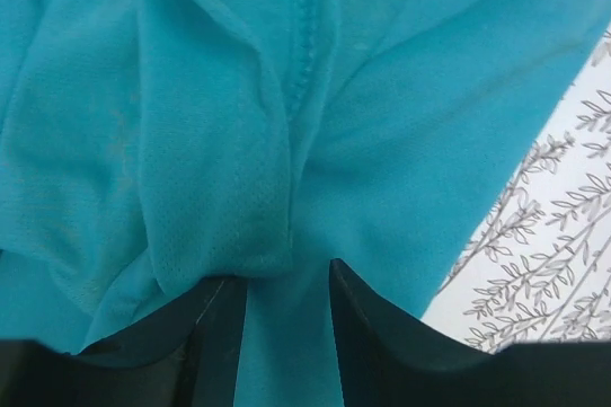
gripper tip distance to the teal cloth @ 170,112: 2.4 inches.
